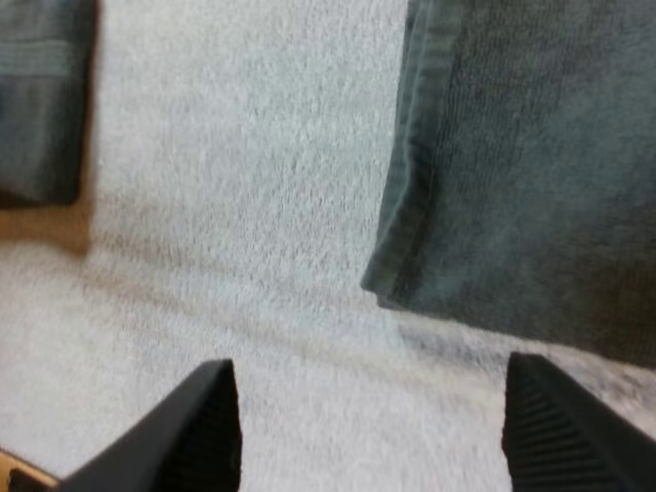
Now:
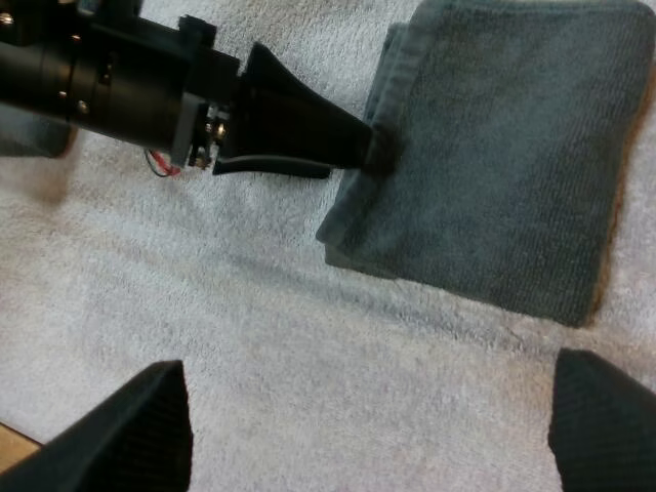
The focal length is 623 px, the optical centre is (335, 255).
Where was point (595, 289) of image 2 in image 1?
out of view
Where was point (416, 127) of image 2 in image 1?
[464, 129]
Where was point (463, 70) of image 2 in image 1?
[514, 44]
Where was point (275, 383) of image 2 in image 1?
[346, 448]
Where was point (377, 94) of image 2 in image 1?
[408, 92]
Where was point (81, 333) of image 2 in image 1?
[135, 395]
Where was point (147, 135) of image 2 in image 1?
moved
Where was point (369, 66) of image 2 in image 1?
[392, 48]
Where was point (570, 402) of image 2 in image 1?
on the gripper
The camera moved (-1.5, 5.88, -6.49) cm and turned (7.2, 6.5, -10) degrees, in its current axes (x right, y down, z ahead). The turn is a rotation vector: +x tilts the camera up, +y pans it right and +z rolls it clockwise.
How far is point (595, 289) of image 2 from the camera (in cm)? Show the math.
In image 1: out of view, so can't triangulate
Depth ≈ 29.6 cm
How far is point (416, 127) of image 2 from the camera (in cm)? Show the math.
In image 1: (464, 129)
Lens distortion: small
Without the rotation = (464, 129) rotated by (-7.2, -6.5, 10) degrees = (403, 227)
Parallax in y = 227 - 127 = 100 px
Pixels from centre = 227 - 255 = -28 px
Depth = (focal length × move down - pixels from centre × move ahead) / parallax = (623 × 5.88 - (-28) × (-6.49)) / 100 = (3663.24 - 181.72) / 100 = 3481.52 / 100 = 34.8 cm
